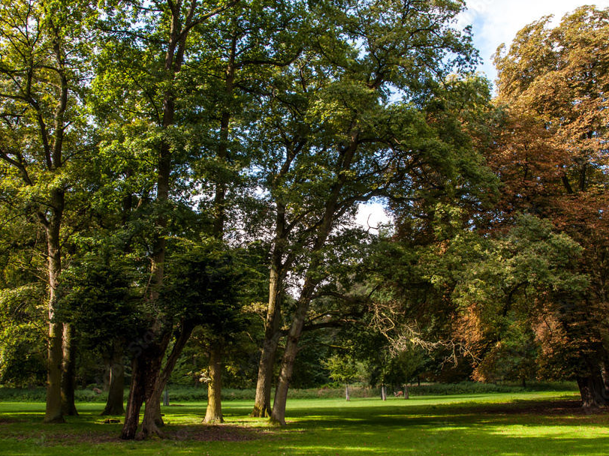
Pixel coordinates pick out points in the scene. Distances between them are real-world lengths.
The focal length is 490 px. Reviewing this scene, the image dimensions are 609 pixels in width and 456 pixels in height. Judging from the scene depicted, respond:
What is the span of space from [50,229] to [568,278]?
19.1m

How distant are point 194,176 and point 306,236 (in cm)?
523

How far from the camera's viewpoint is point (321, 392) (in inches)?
2111

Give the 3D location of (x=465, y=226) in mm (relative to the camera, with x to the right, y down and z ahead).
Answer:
(6947, -47, 20663)

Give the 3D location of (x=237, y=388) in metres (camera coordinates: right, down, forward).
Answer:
(-7.05, 17.07, 51.33)

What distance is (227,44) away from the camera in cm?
2047

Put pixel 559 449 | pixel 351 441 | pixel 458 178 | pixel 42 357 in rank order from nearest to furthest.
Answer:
pixel 559 449 → pixel 351 441 → pixel 458 178 → pixel 42 357

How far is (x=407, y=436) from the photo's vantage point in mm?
14733

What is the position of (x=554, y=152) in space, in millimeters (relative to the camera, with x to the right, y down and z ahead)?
(10948, -3300, 20978)

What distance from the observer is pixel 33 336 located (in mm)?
18477

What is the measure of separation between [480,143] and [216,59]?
12212 millimetres

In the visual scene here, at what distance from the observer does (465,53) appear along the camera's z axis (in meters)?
19.5

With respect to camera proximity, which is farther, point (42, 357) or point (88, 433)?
point (42, 357)

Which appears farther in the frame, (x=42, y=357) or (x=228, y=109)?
(x=42, y=357)

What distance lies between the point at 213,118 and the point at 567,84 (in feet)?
57.6

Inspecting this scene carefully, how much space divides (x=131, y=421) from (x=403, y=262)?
10.1m

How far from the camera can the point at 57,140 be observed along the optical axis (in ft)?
66.2

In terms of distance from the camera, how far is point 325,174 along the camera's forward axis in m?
18.0

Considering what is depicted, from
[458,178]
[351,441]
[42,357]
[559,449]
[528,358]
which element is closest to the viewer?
[559,449]

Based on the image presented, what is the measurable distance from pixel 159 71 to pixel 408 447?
14105 millimetres

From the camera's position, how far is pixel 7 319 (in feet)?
61.3

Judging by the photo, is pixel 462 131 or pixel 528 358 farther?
pixel 528 358

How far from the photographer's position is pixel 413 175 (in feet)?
68.5
